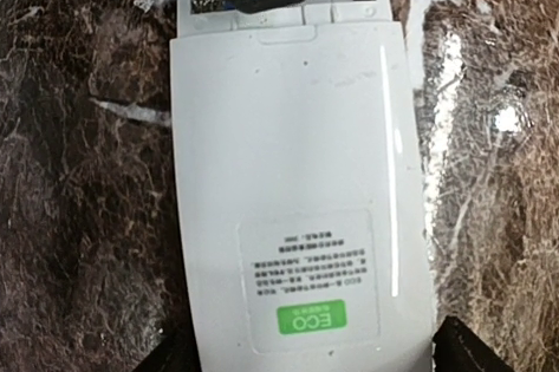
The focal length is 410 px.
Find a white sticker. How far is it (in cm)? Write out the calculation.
Pixel: (309, 267)
Endpoints: (244, 288), (375, 274)
Apparent size = √((375 - 244)² + (288 - 274)²) = 132 px
Actual size ≈ 2.8 cm
Distance from the camera = focal length · actual size / apparent size = 410 · 2.8 / 132 = 8.7 cm
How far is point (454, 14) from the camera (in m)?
0.11
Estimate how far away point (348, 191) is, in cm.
8.5
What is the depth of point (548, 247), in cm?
10.4
